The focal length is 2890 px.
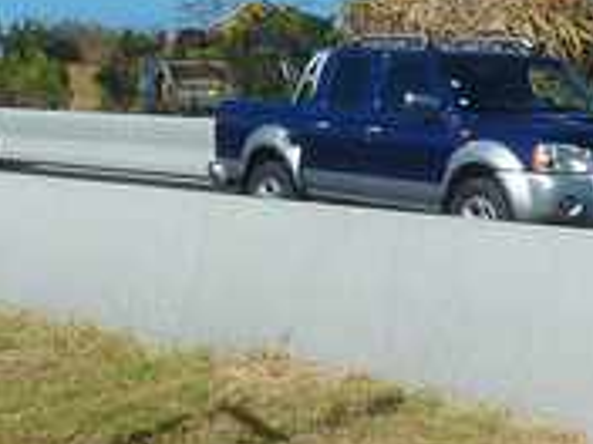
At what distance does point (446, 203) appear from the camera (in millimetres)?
19057

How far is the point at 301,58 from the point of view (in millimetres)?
41710

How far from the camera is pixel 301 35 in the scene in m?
42.2

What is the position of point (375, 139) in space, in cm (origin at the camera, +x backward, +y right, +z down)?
(-1997, 55, -57)

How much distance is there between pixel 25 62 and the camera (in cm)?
5712

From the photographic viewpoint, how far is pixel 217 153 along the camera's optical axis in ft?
73.2

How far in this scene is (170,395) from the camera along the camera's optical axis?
1207 cm

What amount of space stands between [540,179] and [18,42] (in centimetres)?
4449

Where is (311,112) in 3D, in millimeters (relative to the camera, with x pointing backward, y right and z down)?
(-20832, 112, -789)

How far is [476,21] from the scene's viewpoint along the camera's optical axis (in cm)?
3600

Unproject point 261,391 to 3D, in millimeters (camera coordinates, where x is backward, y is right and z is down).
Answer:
(-11804, -143, 695)

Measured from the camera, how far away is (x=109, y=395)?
1233 centimetres

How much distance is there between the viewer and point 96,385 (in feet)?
41.3
